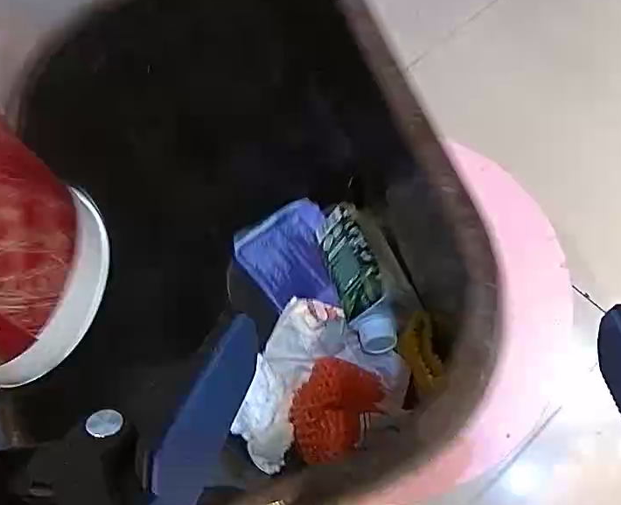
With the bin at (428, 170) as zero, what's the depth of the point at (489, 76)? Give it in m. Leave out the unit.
0.704
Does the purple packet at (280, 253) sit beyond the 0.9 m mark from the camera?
No.
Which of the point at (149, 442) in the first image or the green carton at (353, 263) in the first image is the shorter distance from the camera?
point at (149, 442) in the first image
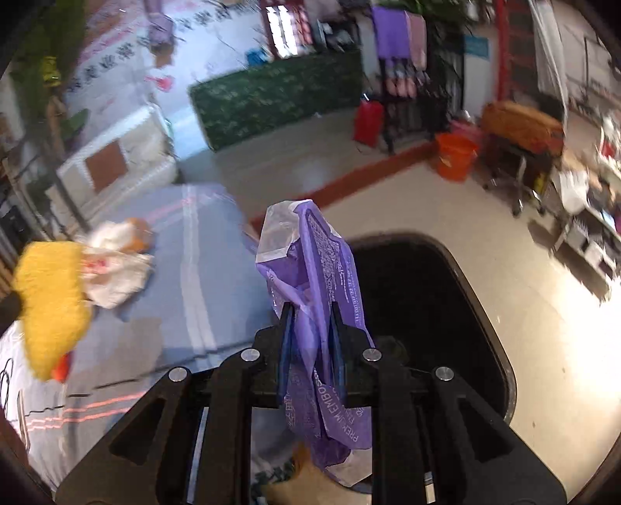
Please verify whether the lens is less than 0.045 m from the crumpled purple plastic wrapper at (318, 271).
No.
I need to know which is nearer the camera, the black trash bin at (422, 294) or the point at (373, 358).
point at (373, 358)
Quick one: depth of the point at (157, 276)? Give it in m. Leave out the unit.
0.272
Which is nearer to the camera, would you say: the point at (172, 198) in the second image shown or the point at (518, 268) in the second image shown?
point at (172, 198) in the second image shown
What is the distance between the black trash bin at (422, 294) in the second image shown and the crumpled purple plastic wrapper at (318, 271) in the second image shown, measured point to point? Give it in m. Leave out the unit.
0.279
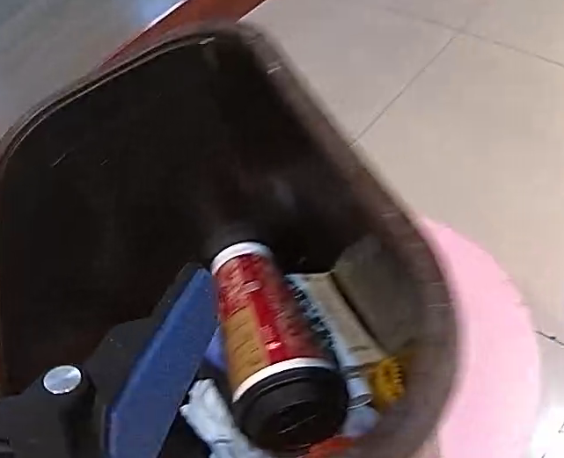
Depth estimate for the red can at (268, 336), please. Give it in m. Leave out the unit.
0.391
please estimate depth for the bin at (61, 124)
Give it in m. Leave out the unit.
0.342
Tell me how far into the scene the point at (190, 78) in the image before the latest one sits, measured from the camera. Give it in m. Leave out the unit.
1.750
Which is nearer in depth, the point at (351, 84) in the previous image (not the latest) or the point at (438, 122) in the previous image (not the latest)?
point at (438, 122) in the previous image (not the latest)
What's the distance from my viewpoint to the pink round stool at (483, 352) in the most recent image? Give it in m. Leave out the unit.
0.458
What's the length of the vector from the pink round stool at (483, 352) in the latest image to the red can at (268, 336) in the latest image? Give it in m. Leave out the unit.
0.202
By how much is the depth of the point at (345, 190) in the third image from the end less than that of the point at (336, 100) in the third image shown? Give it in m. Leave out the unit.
0.631
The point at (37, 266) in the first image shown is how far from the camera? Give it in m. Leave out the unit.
0.139
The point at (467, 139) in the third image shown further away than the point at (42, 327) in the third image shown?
Yes.
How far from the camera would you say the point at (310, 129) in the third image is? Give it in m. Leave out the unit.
0.253
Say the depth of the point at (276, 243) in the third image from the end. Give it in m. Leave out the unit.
0.483
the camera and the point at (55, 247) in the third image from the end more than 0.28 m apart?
No.
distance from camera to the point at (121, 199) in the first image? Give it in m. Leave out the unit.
0.384
